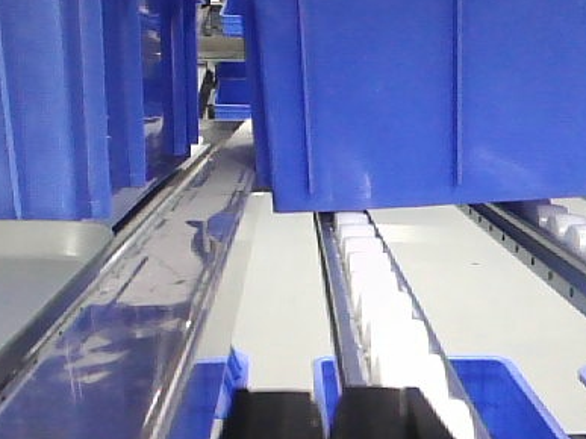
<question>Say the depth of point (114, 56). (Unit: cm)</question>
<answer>42.5 centimeters</answer>
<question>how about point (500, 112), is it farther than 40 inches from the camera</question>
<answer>no</answer>
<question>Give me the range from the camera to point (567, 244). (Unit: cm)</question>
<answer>50.0 centimeters</answer>
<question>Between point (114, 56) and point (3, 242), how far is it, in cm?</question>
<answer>12.4 centimeters</answer>
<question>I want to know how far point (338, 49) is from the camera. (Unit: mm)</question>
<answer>485 millimeters</answer>
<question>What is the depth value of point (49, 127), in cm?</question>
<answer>36.7 centimeters</answer>
